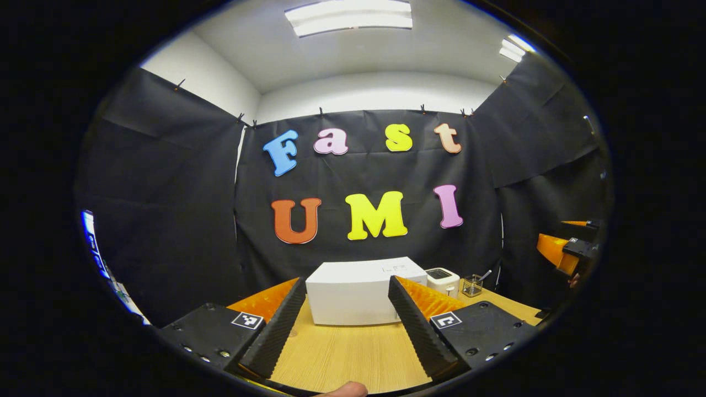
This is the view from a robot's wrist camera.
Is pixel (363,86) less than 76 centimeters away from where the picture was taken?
no
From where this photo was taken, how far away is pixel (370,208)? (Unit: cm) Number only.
99.4
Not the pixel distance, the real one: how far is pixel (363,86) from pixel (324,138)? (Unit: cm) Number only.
93.5
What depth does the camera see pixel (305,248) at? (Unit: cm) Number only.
93.2
